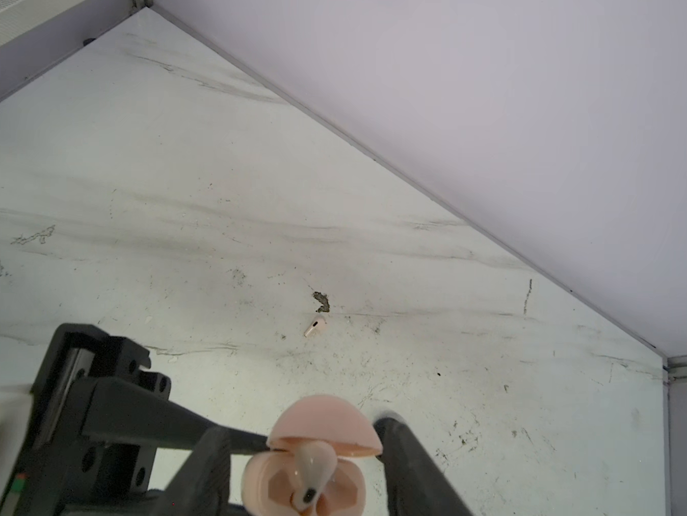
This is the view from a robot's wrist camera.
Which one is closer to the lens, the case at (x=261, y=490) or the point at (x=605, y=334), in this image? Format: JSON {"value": "case at (x=261, y=490)"}
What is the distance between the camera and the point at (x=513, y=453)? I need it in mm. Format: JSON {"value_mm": 512}
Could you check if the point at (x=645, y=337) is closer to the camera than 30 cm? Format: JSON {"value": false}
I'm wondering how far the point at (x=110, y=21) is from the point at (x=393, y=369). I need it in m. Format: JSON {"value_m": 0.709}
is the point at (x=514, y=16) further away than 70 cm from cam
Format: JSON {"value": false}
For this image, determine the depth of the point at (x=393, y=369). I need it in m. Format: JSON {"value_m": 0.492}
